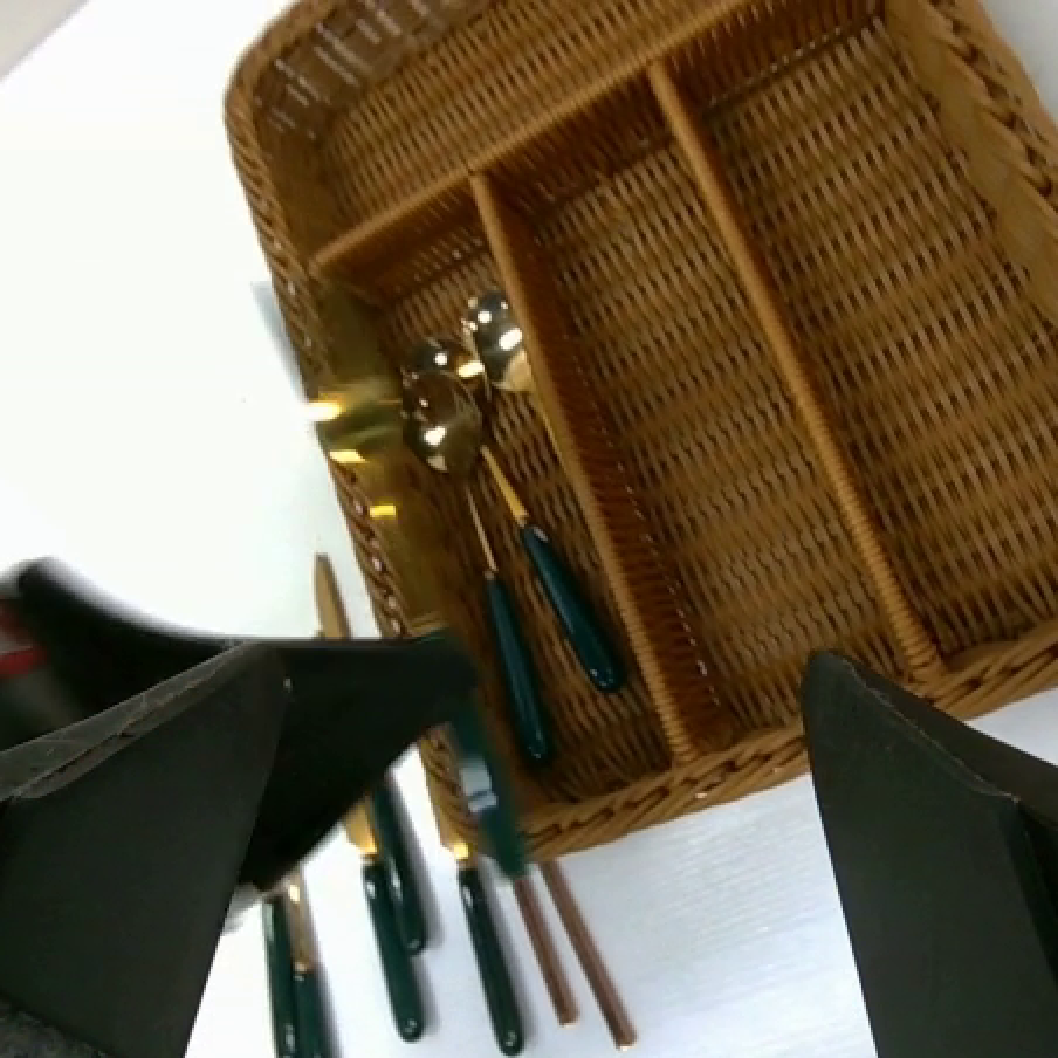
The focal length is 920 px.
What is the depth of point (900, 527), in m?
0.351
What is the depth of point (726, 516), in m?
0.378
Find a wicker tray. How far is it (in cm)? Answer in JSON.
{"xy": [876, 410], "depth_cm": 35.8}
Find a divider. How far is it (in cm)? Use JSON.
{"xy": [918, 654], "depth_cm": 29.3}
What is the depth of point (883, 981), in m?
0.111
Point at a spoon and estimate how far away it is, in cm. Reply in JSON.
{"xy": [450, 420], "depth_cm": 41.6}
